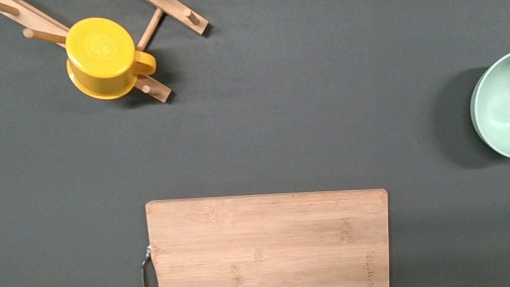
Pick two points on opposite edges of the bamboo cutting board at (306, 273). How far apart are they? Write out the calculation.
True size ≈ 32.5 cm
Edges: (159, 281), (388, 270)
Size in the image = √((388 − 159)² + (281 − 270)²) = 229 px
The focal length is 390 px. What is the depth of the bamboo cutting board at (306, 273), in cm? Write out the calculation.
Distance = focal length × true size ÷ size in the image = 390 × 32.5 ÷ 229 = 55.3 cm
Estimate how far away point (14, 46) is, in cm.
50.2
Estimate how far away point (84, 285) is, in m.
0.55
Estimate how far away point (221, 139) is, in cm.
52.2
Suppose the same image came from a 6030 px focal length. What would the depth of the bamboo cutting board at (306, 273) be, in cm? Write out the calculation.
Distance = focal length × true size ÷ size in the image = 6030 × 32.5 ÷ 229 = 855.8 cm
